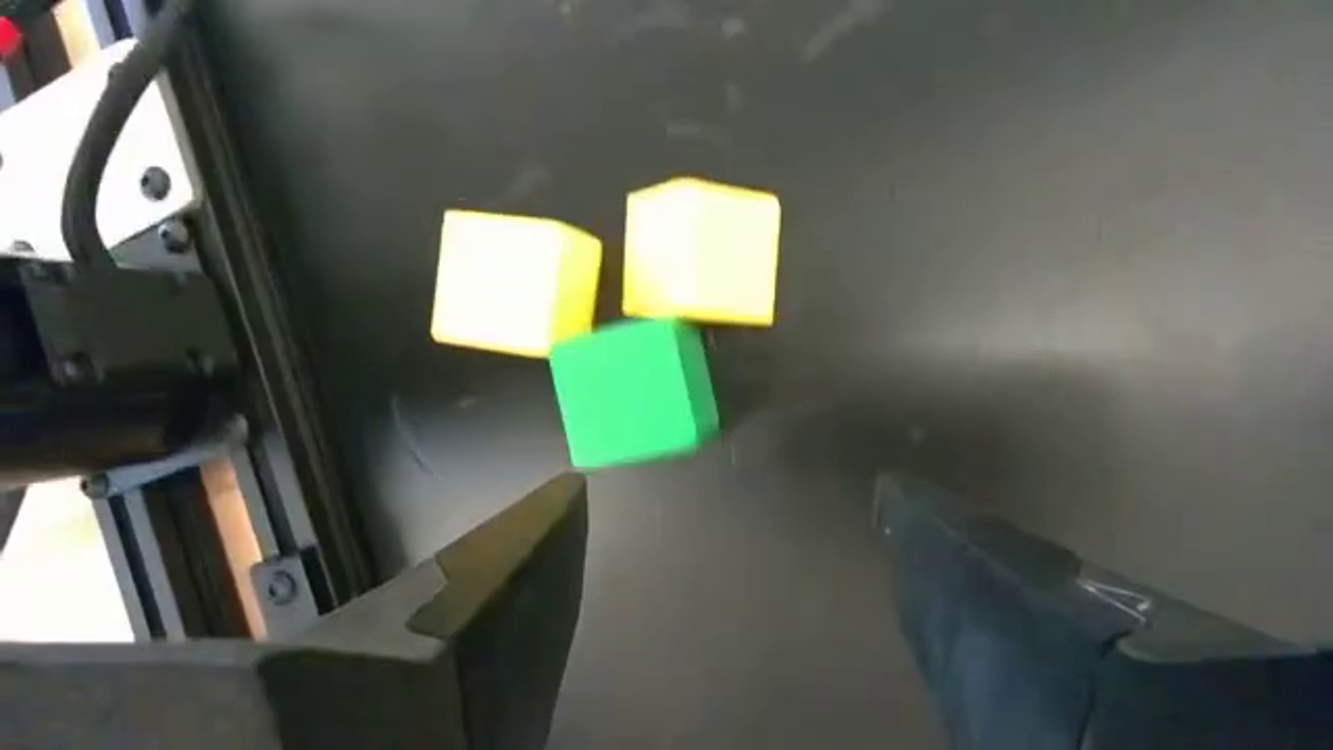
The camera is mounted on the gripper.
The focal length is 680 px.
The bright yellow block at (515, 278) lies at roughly 15cm from the camera.
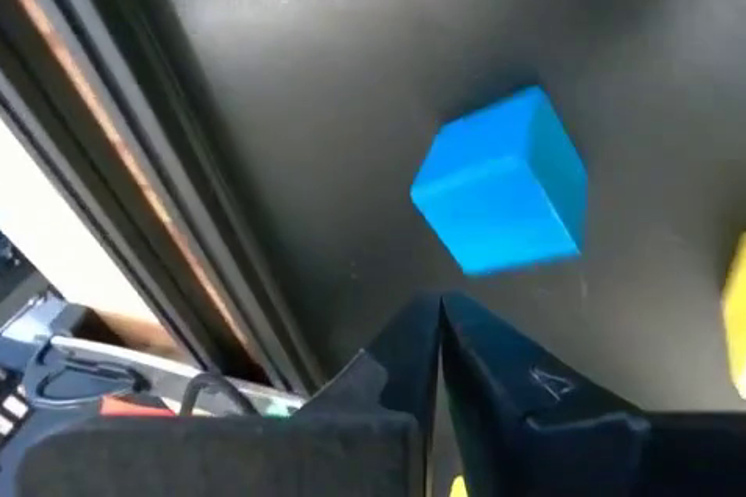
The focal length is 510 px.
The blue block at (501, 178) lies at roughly 10cm from the camera.
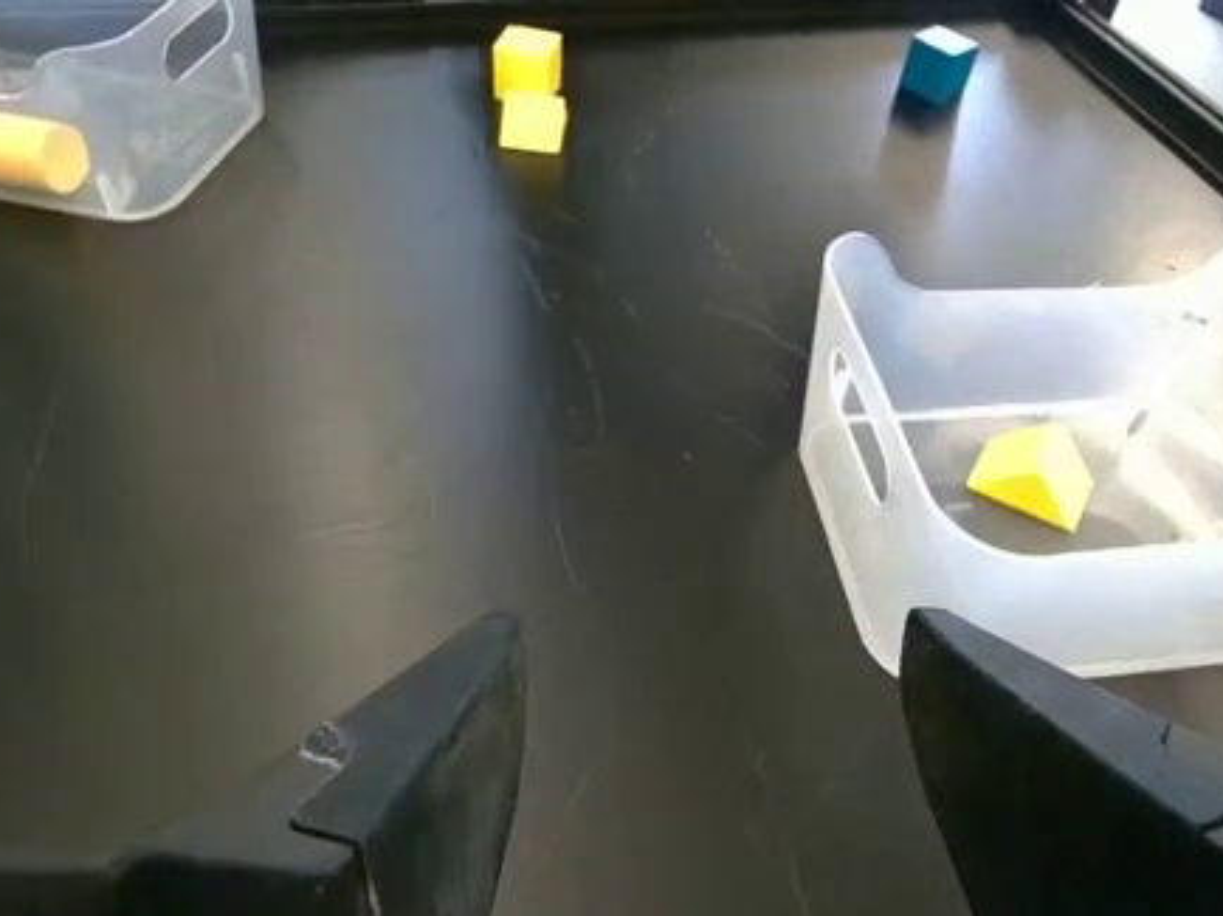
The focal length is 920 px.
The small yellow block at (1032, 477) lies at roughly 34cm from the camera.
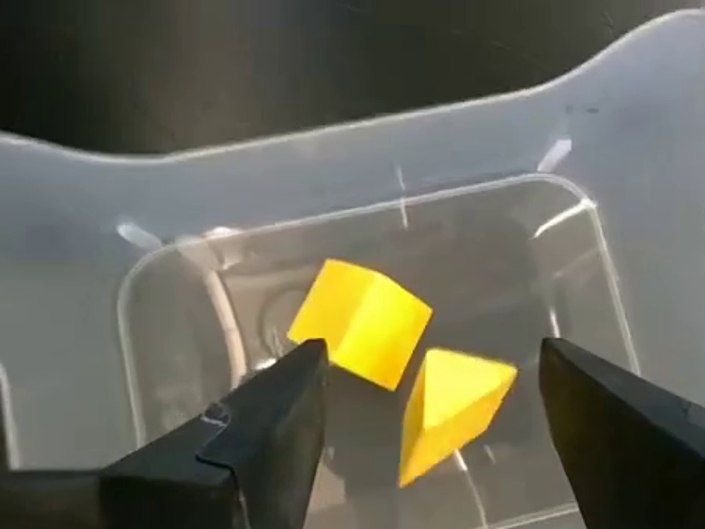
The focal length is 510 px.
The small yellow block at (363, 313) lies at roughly 16cm from the camera.
